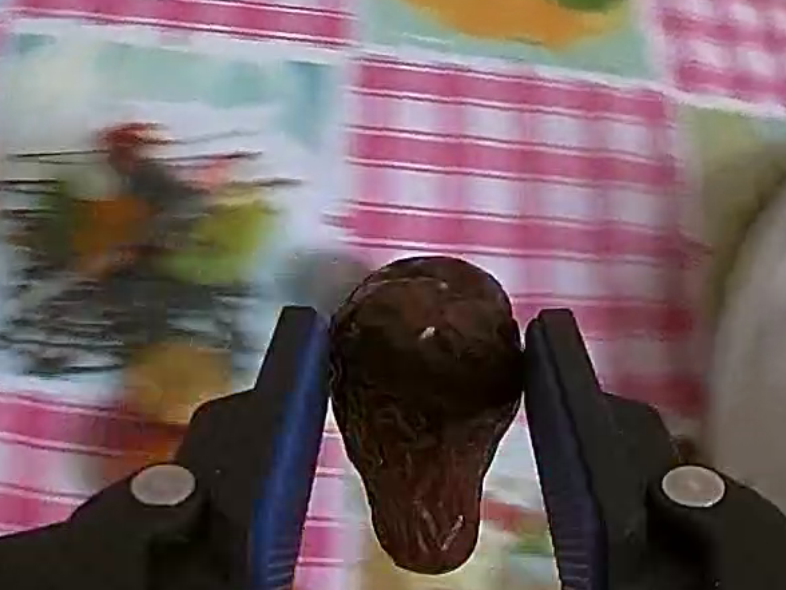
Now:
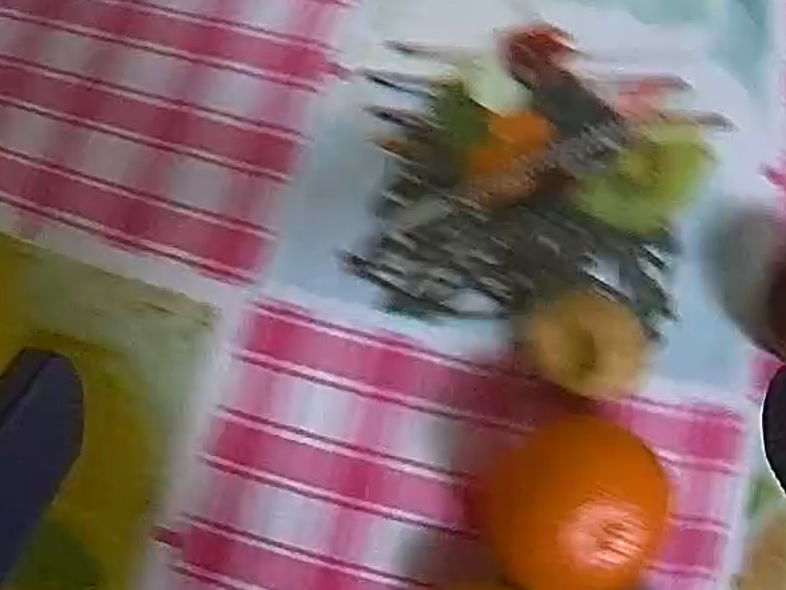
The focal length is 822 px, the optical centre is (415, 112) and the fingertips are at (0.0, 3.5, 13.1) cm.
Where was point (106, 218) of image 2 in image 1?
out of view
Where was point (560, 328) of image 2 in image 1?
[158, 372]
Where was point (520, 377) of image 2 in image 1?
[130, 416]
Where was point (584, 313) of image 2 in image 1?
[177, 358]
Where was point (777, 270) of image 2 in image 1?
[347, 301]
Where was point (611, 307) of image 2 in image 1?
[200, 349]
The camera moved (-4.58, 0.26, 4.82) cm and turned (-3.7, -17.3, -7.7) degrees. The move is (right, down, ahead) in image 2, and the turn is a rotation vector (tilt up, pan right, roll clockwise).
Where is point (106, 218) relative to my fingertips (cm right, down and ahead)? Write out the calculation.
Same point in image 1: out of view, so can't triangulate
Depth ≈ 19.7 cm
Right of the camera ≈ -7.8 cm
Down from the camera ≈ 2.7 cm
From the fingertips = (right, down, depth) − fingertips = (-7.8, 2.7, 19.7) − (0.0, 3.5, 13.1) = (-7.8, -0.8, 6.6) cm
Would closing now pinch that exact spot? no
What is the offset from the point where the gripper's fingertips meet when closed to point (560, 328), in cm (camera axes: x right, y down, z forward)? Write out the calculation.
Same point in image 1: (158, 372)
Lens distortion: too large to triangulate
Depth ≈ 17.4 cm
Right of the camera ≈ 3.2 cm
Down from the camera ≈ 4.7 cm
From the fingertips = (right, down, depth) − fingertips = (3.2, 4.7, 17.4) − (0.0, 3.5, 13.1) = (3.2, 1.2, 4.3) cm
Would closing now pinch that exact spot? no
